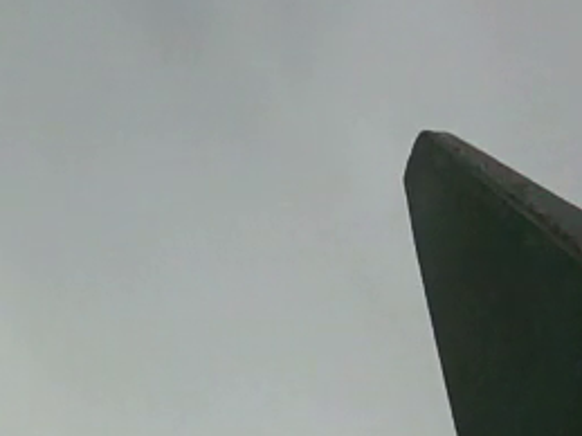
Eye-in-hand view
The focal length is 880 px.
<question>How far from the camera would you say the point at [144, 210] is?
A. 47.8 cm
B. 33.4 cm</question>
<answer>B. 33.4 cm</answer>
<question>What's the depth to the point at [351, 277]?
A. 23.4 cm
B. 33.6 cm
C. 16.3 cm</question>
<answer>B. 33.6 cm</answer>
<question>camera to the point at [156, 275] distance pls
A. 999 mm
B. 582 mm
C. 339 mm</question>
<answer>C. 339 mm</answer>
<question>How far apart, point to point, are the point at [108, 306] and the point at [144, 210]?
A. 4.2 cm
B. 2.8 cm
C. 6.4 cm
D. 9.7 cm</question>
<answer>A. 4.2 cm</answer>
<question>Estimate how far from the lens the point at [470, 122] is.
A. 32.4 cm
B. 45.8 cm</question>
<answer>A. 32.4 cm</answer>
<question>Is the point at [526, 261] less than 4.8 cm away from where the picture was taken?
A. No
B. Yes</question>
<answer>A. No</answer>
